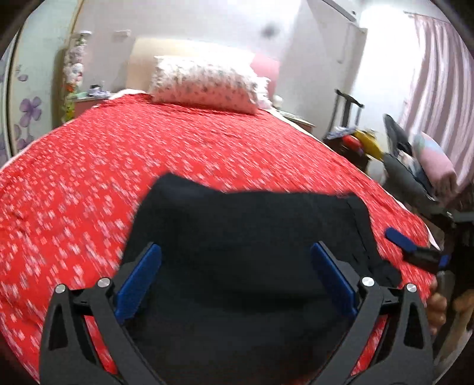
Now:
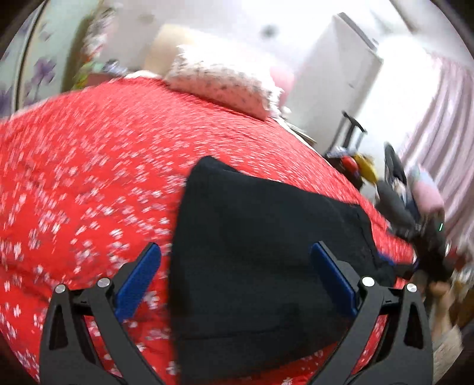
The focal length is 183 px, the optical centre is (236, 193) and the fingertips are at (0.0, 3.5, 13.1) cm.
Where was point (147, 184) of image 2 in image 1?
[114, 215]
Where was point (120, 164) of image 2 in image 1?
[90, 197]
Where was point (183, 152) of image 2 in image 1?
[154, 171]
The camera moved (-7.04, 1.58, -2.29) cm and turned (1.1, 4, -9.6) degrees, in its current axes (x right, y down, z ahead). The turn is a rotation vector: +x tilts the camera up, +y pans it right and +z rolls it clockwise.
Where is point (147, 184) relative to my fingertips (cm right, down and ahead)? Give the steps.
Same point in image 1: (114, 215)
Lens distortion: too large to triangulate
Estimated depth: about 22.5 cm
Right of the camera: about -11.9 cm
Down from the camera: about -1.2 cm
From the fingertips = (right, down, depth) - fingertips = (-11.9, -1.2, 22.5) - (0.0, 3.5, 13.1) = (-11.9, -4.7, 9.4) cm
Between the fingers? no
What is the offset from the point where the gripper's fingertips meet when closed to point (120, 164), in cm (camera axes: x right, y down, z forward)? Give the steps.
Same point in image 1: (90, 197)
Lens distortion: too large to triangulate
Estimated depth: about 23.2 cm
Right of the camera: about -17.4 cm
Down from the camera: about -4.5 cm
From the fingertips = (right, down, depth) - fingertips = (-17.4, -4.5, 23.2) - (0.0, 3.5, 13.1) = (-17.4, -8.0, 10.1) cm
Between the fingers? no
